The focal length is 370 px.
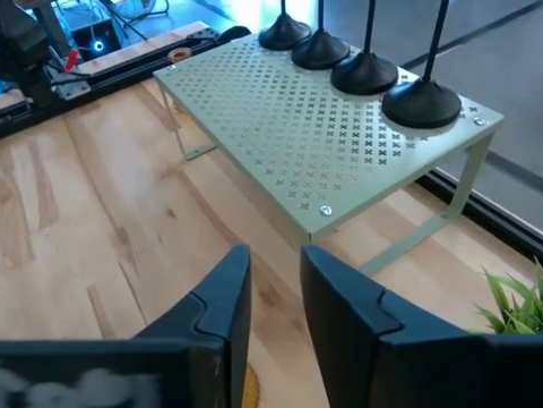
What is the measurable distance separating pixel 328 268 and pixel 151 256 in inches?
14.79

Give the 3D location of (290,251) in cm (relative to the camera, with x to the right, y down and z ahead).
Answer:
(2.0, 5.3, 42.1)

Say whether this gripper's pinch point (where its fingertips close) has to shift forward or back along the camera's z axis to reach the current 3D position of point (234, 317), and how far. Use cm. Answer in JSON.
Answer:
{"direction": "back", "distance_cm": 4.4}

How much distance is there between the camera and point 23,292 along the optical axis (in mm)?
405

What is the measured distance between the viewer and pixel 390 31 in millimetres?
2606

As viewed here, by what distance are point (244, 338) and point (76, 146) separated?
612mm

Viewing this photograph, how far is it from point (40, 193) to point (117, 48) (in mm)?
1969

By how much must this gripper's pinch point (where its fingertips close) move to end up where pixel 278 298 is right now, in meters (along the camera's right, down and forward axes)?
(0.004, 0.079, 0.272)

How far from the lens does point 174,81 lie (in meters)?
0.429

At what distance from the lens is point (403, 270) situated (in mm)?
394

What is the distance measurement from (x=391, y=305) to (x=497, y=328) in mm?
236

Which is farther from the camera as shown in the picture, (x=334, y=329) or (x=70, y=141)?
(x=70, y=141)

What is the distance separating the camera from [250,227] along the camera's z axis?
44.8 cm

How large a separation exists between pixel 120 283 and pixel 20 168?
0.319 metres

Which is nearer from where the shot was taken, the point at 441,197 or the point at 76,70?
the point at 441,197

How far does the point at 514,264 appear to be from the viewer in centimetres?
38.7

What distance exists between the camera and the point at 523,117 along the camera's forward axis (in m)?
1.860

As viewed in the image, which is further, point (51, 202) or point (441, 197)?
point (51, 202)

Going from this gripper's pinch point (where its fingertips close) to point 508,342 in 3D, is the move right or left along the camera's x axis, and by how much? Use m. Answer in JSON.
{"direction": "right", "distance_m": 0.020}

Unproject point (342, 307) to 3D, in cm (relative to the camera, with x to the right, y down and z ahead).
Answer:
(1.4, 2.1, 7.5)

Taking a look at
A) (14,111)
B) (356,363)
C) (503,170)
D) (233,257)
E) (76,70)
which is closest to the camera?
(356,363)

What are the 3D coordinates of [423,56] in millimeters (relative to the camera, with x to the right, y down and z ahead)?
(934, -912, 2333)

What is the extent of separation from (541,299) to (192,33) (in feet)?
2.647

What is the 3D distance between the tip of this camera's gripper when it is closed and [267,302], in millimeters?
283

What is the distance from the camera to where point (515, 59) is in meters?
2.210

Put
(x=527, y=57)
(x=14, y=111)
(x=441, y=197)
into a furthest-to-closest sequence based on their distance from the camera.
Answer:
1. (x=527, y=57)
2. (x=14, y=111)
3. (x=441, y=197)

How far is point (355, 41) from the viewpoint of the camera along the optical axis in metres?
2.554
